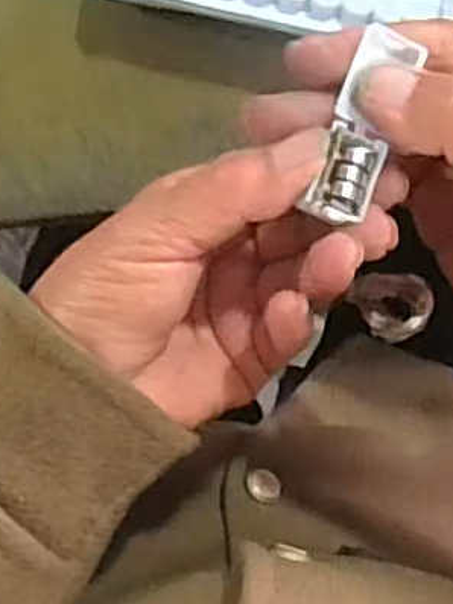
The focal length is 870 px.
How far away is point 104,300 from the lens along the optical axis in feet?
0.816

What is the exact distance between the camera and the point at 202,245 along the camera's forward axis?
9.74 inches

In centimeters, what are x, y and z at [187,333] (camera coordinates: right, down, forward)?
(-1.3, 1.1, 28.4)

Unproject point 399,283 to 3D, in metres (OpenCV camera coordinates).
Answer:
(0.055, -0.006, 0.278)

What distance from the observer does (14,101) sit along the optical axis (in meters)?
0.327

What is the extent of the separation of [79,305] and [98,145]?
0.101 m

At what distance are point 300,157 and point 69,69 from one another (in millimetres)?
128

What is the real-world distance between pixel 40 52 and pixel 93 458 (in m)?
0.159

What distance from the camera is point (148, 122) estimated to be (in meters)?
0.334

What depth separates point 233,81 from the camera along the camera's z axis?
1.090ft

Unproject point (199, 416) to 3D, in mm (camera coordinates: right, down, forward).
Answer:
(-8, 36, 276)

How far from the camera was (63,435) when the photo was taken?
9.87 inches

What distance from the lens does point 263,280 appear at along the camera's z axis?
287mm

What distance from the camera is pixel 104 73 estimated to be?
1.092 ft

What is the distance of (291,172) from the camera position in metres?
0.241

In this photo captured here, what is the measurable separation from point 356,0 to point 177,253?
0.131 m

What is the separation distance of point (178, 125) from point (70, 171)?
44 mm
